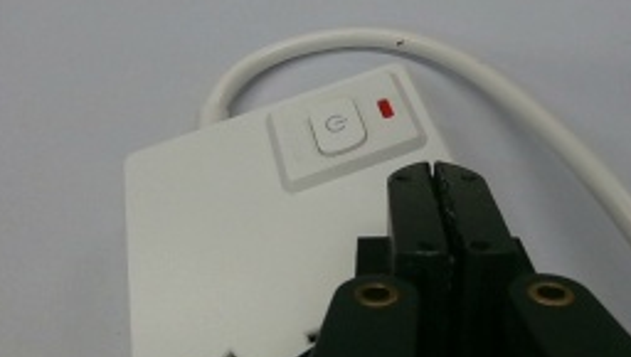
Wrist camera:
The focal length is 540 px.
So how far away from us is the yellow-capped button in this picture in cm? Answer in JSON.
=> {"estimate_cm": null}
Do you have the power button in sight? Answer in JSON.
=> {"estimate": true}
